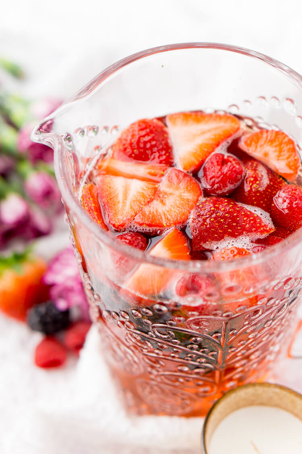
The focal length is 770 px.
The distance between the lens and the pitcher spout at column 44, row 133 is 32 centimeters.
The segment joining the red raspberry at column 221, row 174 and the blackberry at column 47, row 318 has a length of 15 centimeters.
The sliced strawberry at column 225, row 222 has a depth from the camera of 31 centimeters.
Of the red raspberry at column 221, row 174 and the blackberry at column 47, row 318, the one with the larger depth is the blackberry.
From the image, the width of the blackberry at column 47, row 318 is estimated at 2 centimeters.
